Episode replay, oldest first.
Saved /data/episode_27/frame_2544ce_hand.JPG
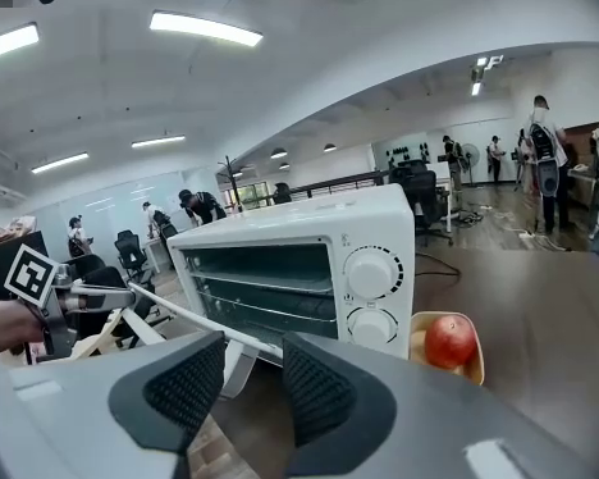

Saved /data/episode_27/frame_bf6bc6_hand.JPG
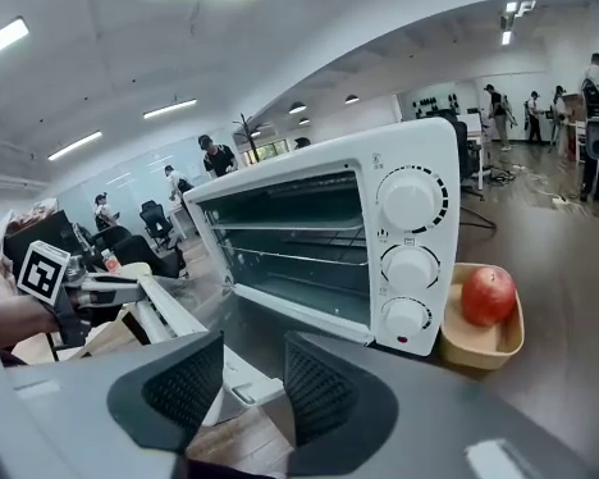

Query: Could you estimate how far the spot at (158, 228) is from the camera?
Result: 3.53m
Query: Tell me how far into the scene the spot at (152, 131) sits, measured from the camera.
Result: 3.52m
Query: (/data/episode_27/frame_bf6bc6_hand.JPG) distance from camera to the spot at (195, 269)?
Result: 2.37m
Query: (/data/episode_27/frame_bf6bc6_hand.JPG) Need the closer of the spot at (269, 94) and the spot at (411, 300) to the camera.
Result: the spot at (411, 300)
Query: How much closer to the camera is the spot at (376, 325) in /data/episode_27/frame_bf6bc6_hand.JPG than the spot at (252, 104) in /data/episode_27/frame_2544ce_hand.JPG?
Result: 3.24m
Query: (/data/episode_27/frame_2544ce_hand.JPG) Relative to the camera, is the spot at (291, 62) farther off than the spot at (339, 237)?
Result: yes
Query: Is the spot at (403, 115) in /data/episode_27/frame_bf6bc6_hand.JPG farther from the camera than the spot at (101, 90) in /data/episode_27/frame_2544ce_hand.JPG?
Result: yes
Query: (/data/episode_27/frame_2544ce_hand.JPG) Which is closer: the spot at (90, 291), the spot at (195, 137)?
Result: the spot at (90, 291)
